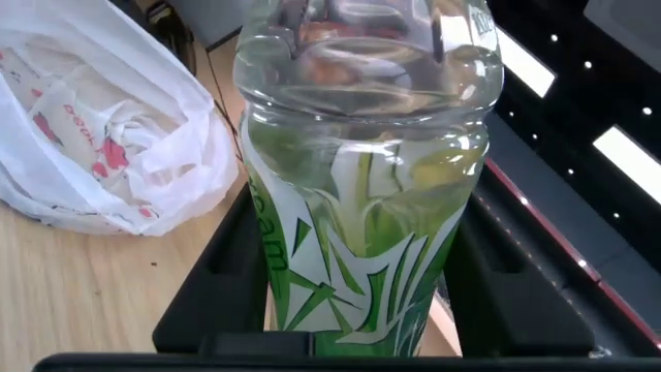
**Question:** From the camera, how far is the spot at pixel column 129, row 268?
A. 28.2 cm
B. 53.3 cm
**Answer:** A

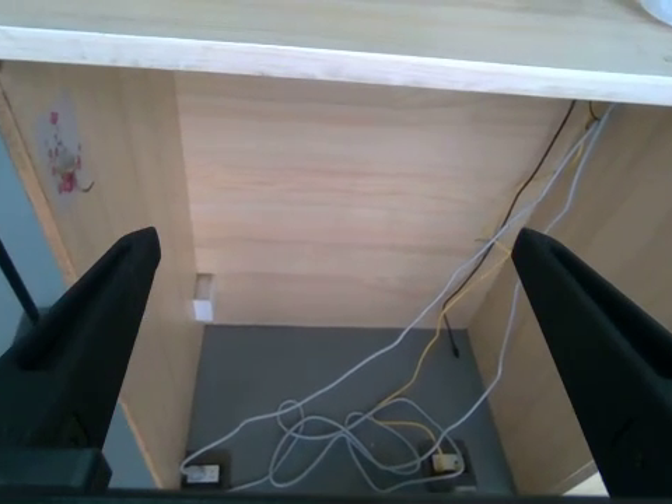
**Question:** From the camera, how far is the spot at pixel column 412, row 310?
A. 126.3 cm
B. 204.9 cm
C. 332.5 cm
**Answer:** A

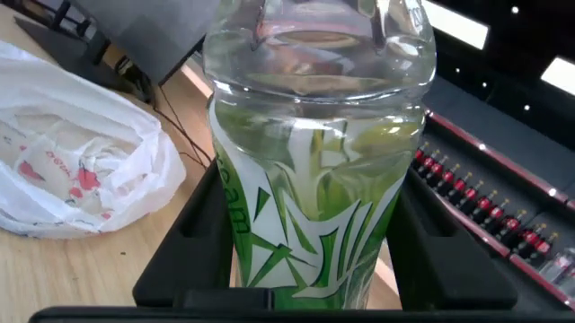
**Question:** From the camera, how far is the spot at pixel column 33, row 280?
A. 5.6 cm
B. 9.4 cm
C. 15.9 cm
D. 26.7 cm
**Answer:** D

